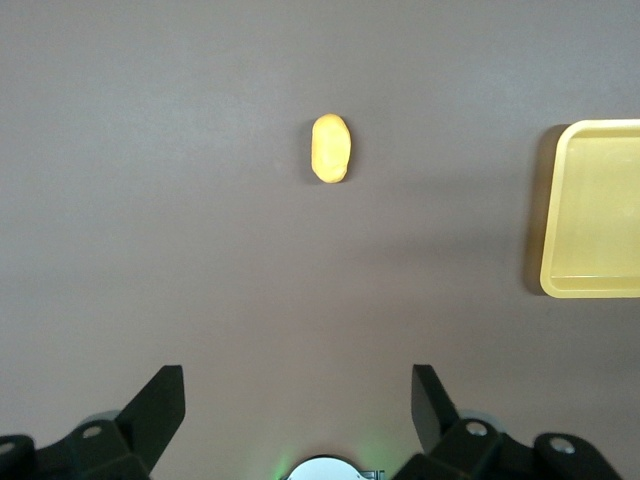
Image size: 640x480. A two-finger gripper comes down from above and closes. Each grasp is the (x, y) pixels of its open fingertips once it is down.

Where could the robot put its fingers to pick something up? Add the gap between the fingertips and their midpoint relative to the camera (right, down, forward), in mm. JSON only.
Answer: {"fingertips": [[305, 149], [357, 150]], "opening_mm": 73, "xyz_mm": [12, -133, 543]}

